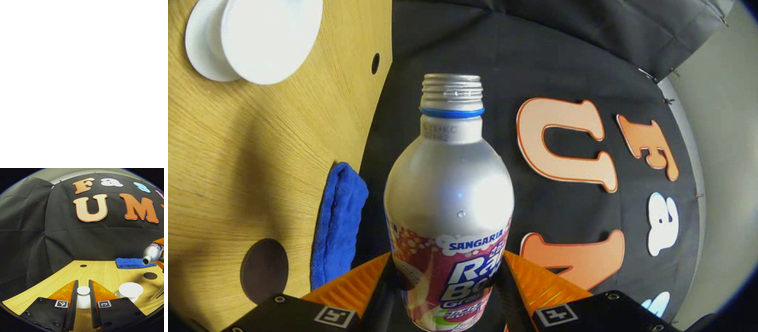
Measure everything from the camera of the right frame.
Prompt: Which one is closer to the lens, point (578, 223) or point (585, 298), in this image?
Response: point (585, 298)

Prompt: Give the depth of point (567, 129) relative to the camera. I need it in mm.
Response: 613 mm

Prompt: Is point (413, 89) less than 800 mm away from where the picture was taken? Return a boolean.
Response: true

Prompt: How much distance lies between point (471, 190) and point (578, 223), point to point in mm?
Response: 558 mm

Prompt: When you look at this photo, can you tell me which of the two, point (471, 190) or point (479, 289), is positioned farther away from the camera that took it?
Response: point (479, 289)

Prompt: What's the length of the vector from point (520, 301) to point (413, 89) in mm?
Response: 576 mm

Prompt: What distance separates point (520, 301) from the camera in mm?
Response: 83 mm

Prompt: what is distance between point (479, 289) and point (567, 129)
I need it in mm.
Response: 612 mm

